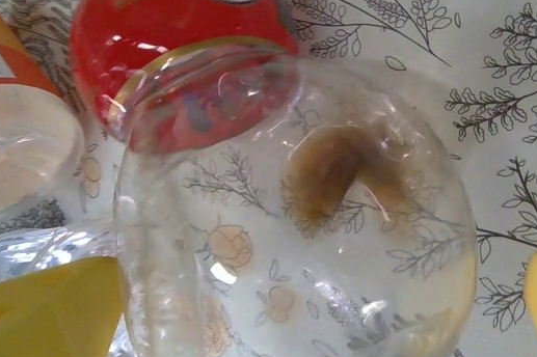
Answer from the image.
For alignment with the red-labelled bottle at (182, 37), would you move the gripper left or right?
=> Left
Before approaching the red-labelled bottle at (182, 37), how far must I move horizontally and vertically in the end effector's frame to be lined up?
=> Left 0.033 m, up 0.049 m
